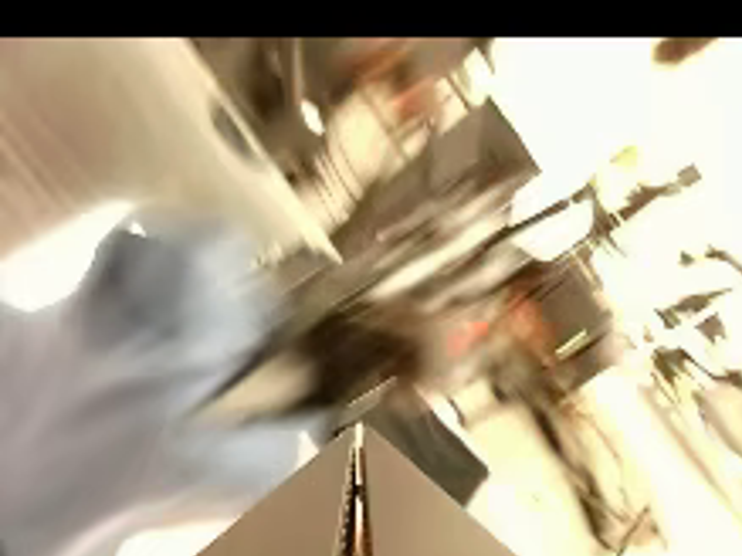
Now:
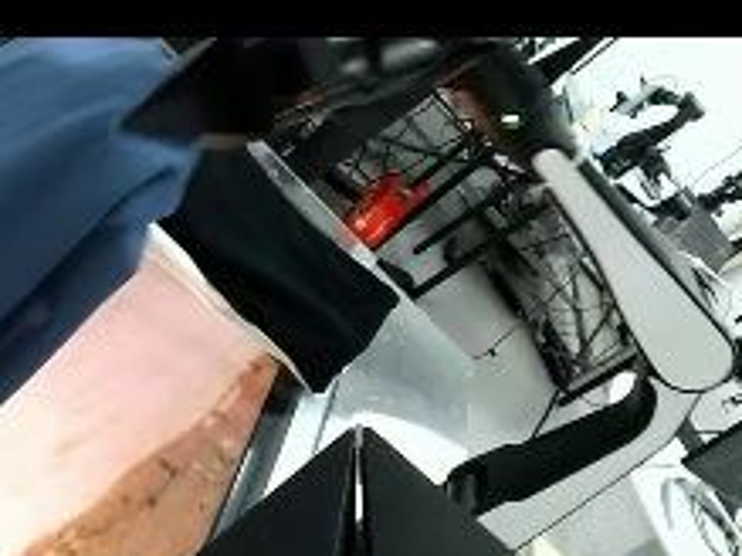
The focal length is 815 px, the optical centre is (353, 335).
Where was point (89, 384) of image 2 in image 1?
[193, 544]
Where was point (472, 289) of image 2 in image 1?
[517, 424]
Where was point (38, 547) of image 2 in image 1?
out of view
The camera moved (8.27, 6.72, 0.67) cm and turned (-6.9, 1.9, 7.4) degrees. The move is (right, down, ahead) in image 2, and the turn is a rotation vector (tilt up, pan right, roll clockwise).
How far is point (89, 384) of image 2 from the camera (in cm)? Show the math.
Match in image 1: (193, 544)
Lens distortion: small
With the camera's turn undone = (193, 544) rotated by (6.9, -1.9, -7.4) degrees = (191, 463)
Shift in x = 191 − 89 = 102 px
Pixels from centre = 191 − 353 = -162 px
Depth = (focal length × move right − pixels from centre × move ahead) ÷ shift = (815 × 8.27 − (-162) × 0.67) ÷ 102 = (6740.05 − (-108.54)) ÷ 102 = 6848.59 ÷ 102 = 67.1 cm
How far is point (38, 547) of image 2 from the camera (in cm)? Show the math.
Match in image 1: out of view, so can't triangulate
Estimated depth ≈ 56.6 cm
